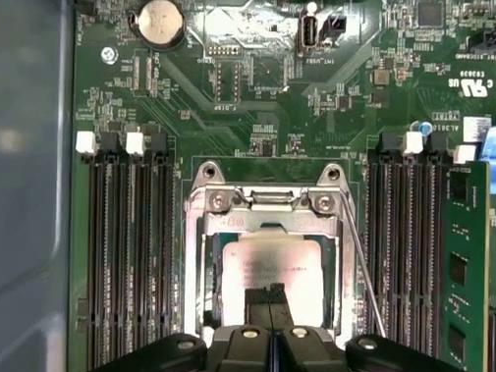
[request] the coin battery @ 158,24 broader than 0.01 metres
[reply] yes
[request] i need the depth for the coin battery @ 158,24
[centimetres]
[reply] approx. 17.1 centimetres
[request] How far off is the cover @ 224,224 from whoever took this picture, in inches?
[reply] approx. 6.6 inches
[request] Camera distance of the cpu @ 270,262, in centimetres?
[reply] approx. 16.7 centimetres
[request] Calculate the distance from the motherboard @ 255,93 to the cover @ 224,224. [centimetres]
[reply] approx. 6.0 centimetres
